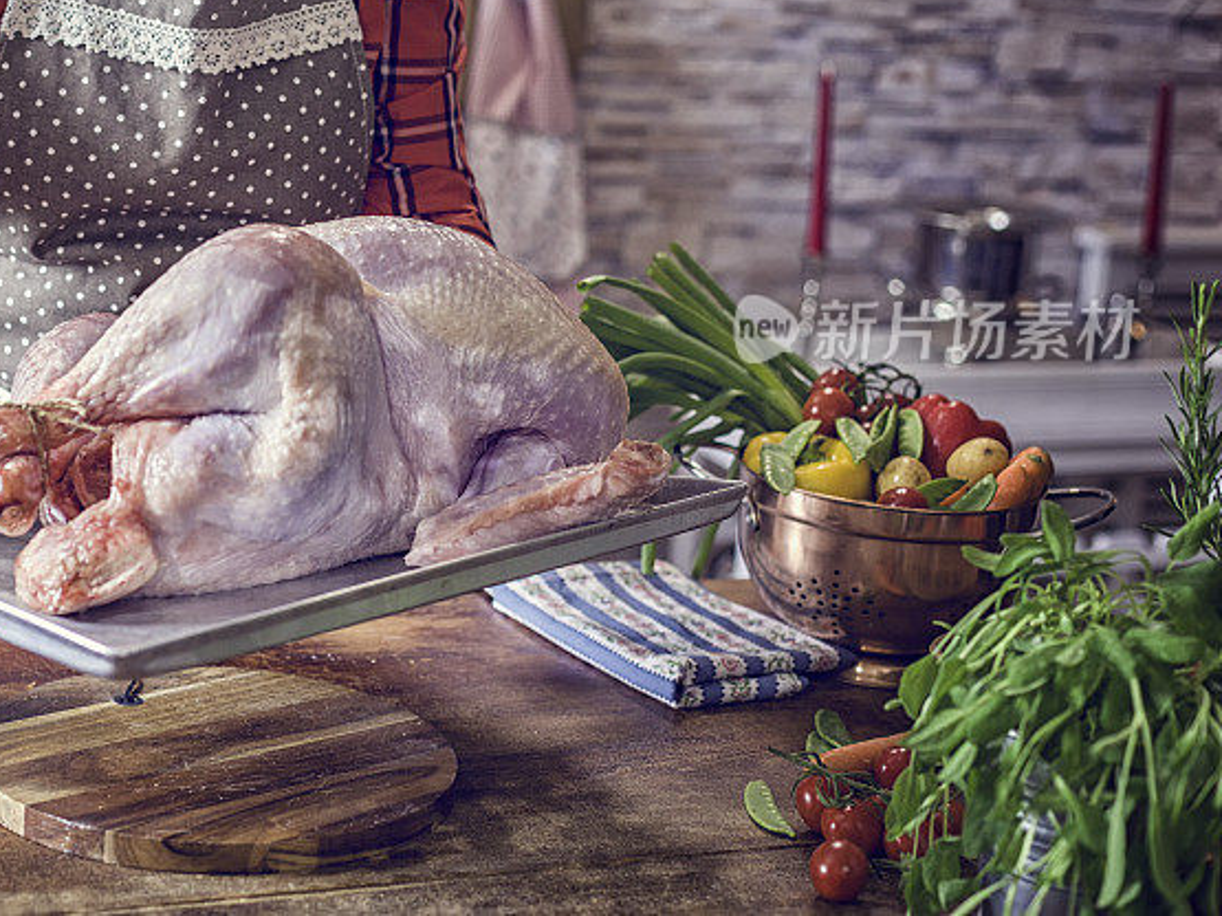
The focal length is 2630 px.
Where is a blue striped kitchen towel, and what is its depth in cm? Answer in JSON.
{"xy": [666, 633], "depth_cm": 165.9}
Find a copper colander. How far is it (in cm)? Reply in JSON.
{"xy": [875, 566], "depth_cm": 163.0}
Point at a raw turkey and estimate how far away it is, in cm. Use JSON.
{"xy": [300, 421], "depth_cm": 139.1}
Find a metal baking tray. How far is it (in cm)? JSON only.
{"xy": [241, 615], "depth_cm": 133.2}
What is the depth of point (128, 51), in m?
1.755
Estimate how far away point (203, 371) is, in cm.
140.0
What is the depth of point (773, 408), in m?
1.784
